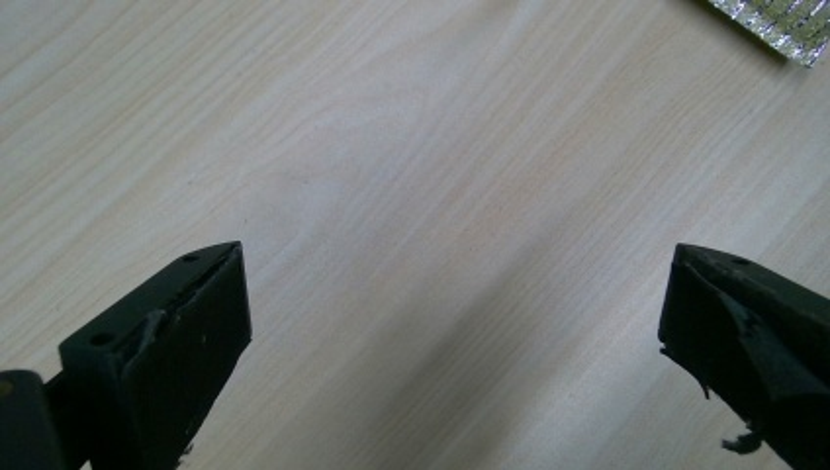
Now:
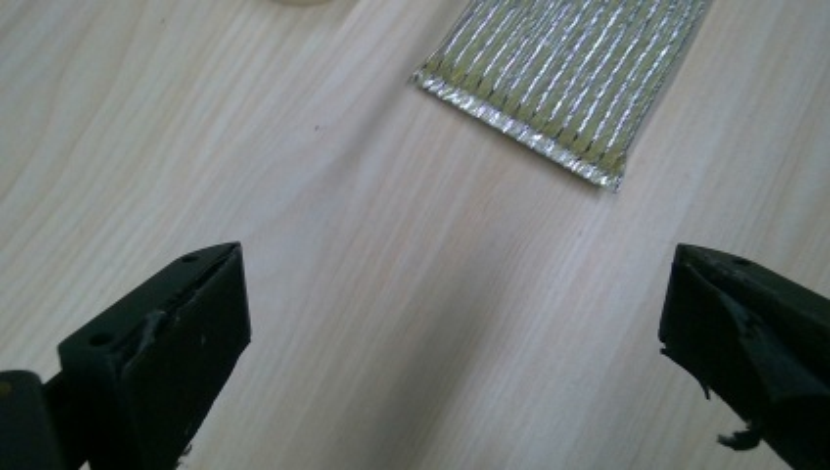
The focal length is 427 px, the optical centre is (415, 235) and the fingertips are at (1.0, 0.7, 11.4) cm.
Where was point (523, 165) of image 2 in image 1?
[700, 27]
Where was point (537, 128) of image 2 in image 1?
out of view
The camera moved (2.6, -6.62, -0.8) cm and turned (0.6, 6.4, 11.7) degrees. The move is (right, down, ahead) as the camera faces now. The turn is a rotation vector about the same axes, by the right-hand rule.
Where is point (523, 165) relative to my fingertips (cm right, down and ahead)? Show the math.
In image 1: (700, 27)
Lens distortion: small
With the camera's turn undone = (700, 27) rotated by (-0.6, -6.4, -11.7) degrees = (591, -1)
Shift in y = -1 - 165 = -166 px
Pixels from centre = -1 - 235 = -236 px
Depth = (focal length * move down - pixels from centre * move ahead) / shift = (427 * (-6.62) - (-236) * (-0.8)) / (-166) = (-2826.74 - 188.8) / (-166) = -3015.54 / (-166) = 18.2 cm
Right of the camera = (x - centre x) * depth / focal length = (523 - 415) * 18.2 / 427 = 4.6 cm
Down from the camera = (y - centre y) * depth / focal length = (165 - 235) * 18.2 / 427 = -3.0 cm
Offset = (right, down, depth) - fingertips = (4.6, -3.0, 18.2) - (1.0, 0.7, 11.4) = (3.6, -3.7, 6.8) cm
Between the fingers? no
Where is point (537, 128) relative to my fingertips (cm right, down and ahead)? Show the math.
In image 1: out of view, so can't triangulate
Depth by eye ≈ 18.2 cm
Right of the camera = (x - centre x) * depth / focal length = (537 - 415) * 18.2 / 427 = 5.2 cm
Down from the camera = (y - centre y) * depth / focal length = (128 - 235) * 18.2 / 427 = -4.6 cm
Offset = (right, down, depth) - fingertips = (5.2, -4.6, 18.2) - (1.0, 0.7, 11.4) = (4.2, -5.3, 6.8) cm
Between the fingers? no
